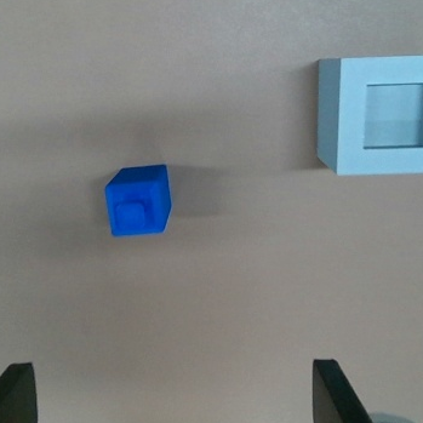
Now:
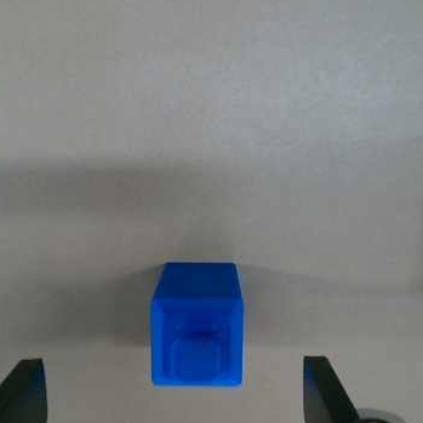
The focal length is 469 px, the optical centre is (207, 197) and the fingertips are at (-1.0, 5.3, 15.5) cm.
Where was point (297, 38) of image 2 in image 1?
[186, 10]
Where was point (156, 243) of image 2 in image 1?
[112, 157]
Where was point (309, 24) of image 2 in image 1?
out of view
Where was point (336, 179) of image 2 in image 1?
[224, 102]
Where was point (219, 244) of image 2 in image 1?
[154, 153]
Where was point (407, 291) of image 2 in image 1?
[276, 171]
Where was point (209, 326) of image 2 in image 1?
[138, 198]
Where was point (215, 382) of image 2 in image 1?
[147, 230]
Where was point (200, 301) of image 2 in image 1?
[132, 184]
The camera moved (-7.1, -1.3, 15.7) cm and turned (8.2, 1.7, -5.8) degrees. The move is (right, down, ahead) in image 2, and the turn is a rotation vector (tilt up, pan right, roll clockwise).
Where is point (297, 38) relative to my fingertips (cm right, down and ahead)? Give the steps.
In image 1: (186, 10)
Lens distortion: small
With the camera's turn undone = (186, 10) rotated by (-8.2, -1.7, 5.8) degrees = (188, 82)
Parallax in x = 188 - 297 = -109 px
Pixels from centre = 188 - 207 = -19 px
Depth = (focal length * move right - pixels from centre * move ahead) / parallax = (469 * (-7.1) - (-19) * 15.7) / (-109) = (-3329.9 - (-298.3)) / (-109) = -3031.6 / (-109) = 27.8 cm
Right of the camera = (x - centre x) * depth / focal length = (297 - 207) * 27.8 / 469 = 5.3 cm
Down from the camera = (y - centre y) * depth / focal length = (38 - 197) * 27.8 / 469 = -9.4 cm
Offset = (right, down, depth) - fingertips = (5.3, -9.4, 27.8) - (-1.0, 5.3, 15.5) = (6.3, -14.7, 12.3) cm
Between the fingers? no
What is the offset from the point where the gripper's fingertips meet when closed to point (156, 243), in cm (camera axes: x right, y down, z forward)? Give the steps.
In image 1: (112, 157)
Lens distortion: small
With the camera's turn undone = (112, 157) rotated by (-8.2, -1.7, 5.8) degrees = (99, 214)
Parallax in x = 99 - 156 = -57 px
Pixels from centre = 99 - 207 = -108 px
Depth = (focal length * move right - pixels from centre * move ahead) / parallax = (469 * (-7.1) - (-108) * 15.7) / (-57) = (-3329.9 - (-1695.6)) / (-57) = -1634.3 / (-57) = 28.7 cm
Right of the camera = (x - centre x) * depth / focal length = (156 - 207) * 28.7 / 469 = -3.1 cm
Down from the camera = (y - centre y) * depth / focal length = (243 - 197) * 28.7 / 469 = 2.8 cm
Offset = (right, down, depth) - fingertips = (-3.1, 2.8, 28.7) - (-1.0, 5.3, 15.5) = (-2.1, -2.5, 13.2) cm
Between the fingers? no
